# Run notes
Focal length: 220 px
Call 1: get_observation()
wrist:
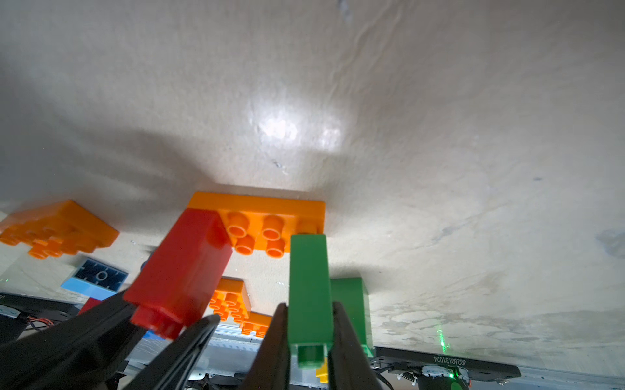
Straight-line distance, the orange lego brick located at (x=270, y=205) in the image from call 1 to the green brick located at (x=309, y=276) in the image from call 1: 35mm.
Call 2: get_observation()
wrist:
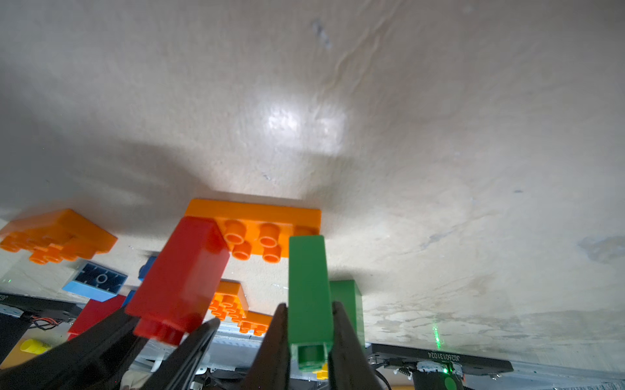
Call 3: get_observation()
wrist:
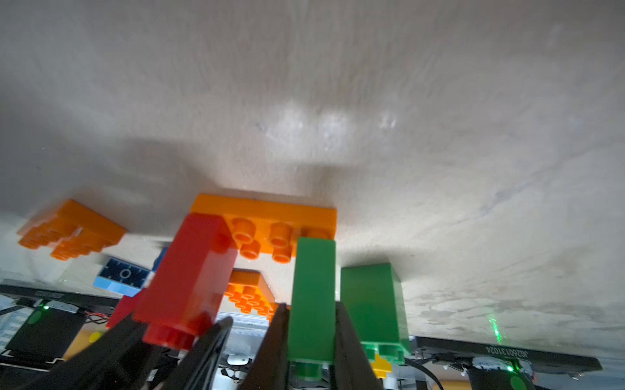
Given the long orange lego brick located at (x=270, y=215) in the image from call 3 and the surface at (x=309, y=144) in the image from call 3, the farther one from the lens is the long orange lego brick located at (x=270, y=215) in the image from call 3.
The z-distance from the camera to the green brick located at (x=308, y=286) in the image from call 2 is 79mm.
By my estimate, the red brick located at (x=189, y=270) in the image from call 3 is 83mm from the camera.
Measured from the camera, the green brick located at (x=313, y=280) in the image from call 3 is 82mm away.
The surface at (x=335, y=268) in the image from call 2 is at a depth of 150mm.
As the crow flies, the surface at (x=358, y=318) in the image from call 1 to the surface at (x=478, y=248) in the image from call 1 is 80mm.
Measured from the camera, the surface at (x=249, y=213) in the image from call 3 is 94mm away.
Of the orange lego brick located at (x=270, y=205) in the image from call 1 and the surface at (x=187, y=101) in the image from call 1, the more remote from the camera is the orange lego brick located at (x=270, y=205) in the image from call 1.
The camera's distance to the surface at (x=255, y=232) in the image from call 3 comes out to 98mm.
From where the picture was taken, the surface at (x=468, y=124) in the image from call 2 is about 70mm away.
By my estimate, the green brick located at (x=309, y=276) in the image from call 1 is 82mm from the camera.
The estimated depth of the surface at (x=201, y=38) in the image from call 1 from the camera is 61mm.
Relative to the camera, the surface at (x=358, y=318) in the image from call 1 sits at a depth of 141mm.
